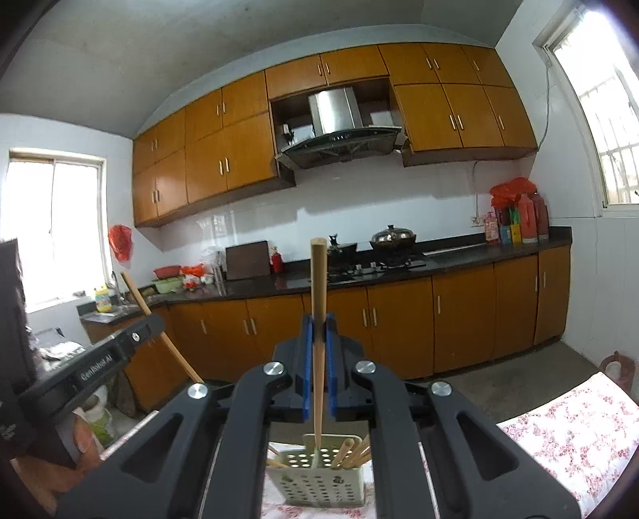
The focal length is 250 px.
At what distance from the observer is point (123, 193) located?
5.847 feet

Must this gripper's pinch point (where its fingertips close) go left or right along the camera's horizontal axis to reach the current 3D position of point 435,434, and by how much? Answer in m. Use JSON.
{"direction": "right", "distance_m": 0.033}

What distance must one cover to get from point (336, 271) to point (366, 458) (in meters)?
1.372

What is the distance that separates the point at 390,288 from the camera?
132.0cm

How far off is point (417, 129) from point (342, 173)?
2.298 feet

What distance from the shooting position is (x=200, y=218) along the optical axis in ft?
7.113

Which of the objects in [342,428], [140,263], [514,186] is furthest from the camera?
[140,263]

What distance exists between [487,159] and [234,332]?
2361 mm

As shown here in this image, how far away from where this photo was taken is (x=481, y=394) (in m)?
1.042

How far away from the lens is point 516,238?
4.571 feet

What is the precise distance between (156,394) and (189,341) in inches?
20.96

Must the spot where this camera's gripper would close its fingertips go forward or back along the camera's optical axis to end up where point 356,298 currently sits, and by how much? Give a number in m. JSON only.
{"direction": "forward", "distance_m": 1.236}

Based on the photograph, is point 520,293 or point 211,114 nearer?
point 520,293

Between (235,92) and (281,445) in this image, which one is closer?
(281,445)

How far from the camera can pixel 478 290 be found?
3.975 feet

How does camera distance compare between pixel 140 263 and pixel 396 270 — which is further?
pixel 140 263

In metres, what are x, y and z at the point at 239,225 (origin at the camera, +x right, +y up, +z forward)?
(-0.694, 0.313, 2.080)

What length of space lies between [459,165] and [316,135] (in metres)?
1.158

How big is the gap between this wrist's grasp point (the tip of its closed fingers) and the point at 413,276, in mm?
1270

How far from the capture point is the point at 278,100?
1.516 m

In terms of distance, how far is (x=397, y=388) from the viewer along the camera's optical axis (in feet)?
0.220

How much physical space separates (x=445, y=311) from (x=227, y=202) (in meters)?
1.896

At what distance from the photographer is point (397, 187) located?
5.825 feet

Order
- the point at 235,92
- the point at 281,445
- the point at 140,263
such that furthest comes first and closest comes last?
1. the point at 140,263
2. the point at 235,92
3. the point at 281,445

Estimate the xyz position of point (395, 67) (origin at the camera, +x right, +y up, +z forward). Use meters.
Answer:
(0.560, 1.395, 1.299)

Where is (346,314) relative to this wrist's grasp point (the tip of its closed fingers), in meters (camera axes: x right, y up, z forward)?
(0.160, -0.274, 1.258)

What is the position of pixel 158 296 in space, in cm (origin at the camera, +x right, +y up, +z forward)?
(-145.1, -32.3, 187.1)
